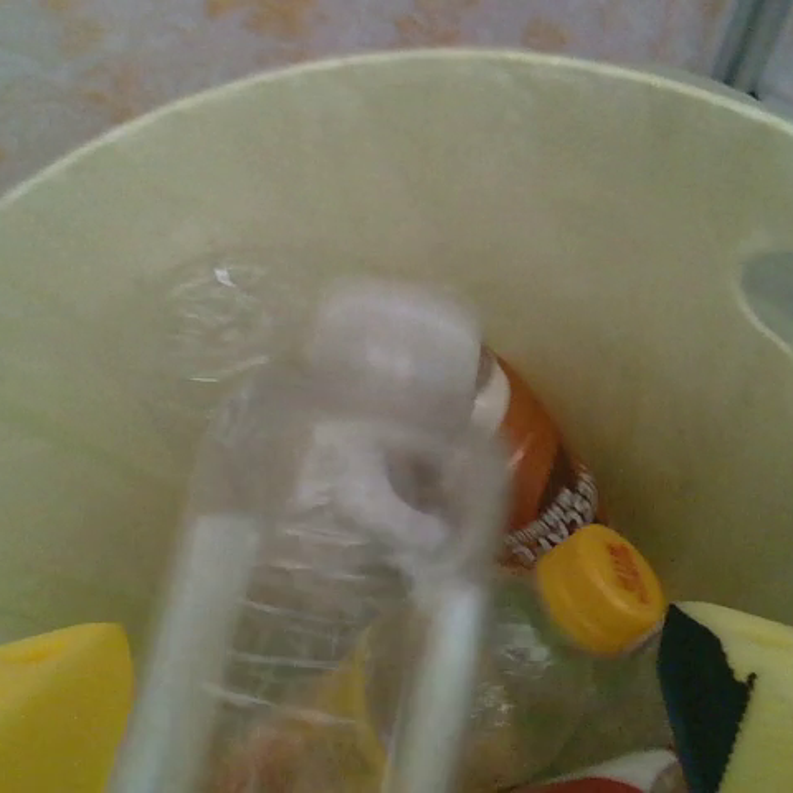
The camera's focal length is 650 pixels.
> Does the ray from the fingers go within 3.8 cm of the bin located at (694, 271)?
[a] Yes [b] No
[b]
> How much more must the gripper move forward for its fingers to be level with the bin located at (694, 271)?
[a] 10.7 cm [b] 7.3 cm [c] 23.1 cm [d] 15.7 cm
[a]
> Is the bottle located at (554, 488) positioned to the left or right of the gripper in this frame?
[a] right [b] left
[a]
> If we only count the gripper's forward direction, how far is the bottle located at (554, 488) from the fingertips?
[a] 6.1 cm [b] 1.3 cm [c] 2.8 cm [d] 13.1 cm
[d]
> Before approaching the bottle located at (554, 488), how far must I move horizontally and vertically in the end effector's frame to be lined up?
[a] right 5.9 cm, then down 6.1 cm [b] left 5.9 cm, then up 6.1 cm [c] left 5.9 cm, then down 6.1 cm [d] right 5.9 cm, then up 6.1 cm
[a]
